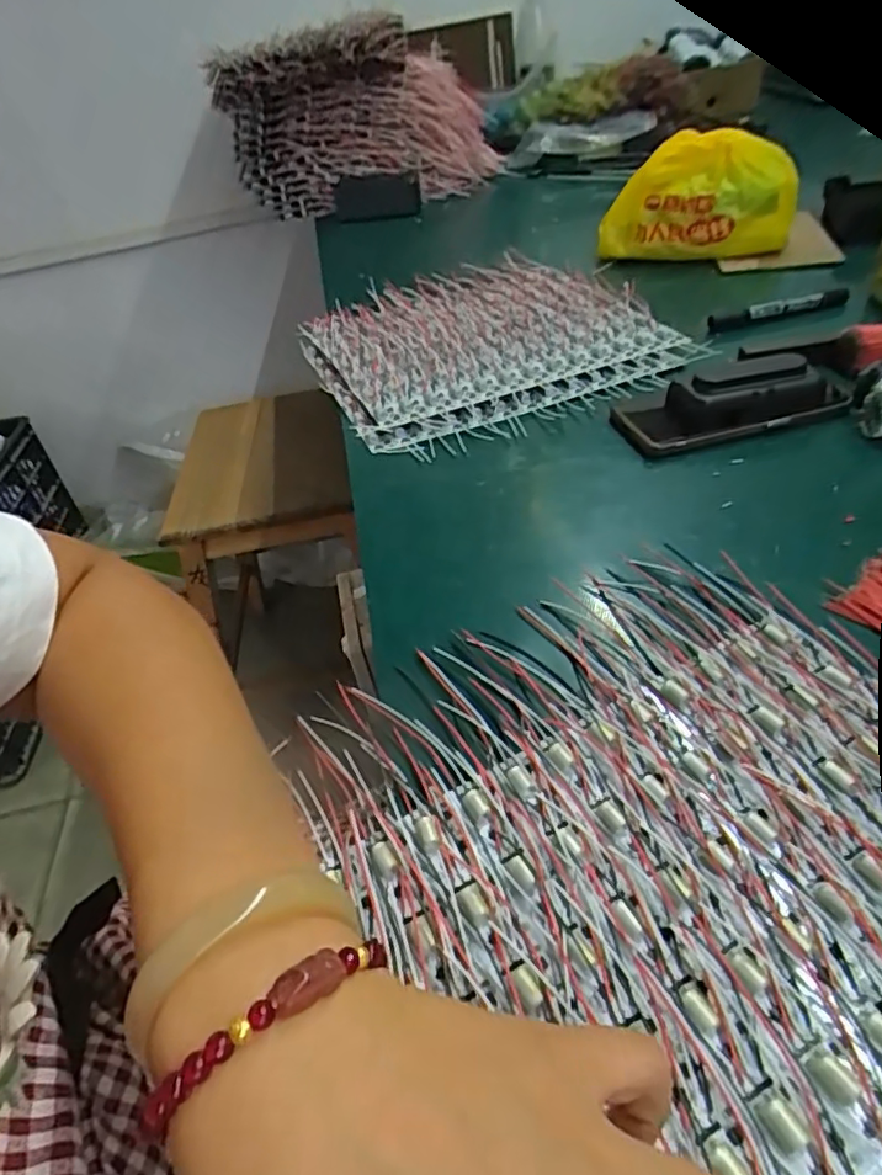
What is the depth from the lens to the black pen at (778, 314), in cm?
64.5
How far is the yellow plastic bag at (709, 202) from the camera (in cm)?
75.6
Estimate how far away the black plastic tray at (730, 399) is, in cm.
51.2
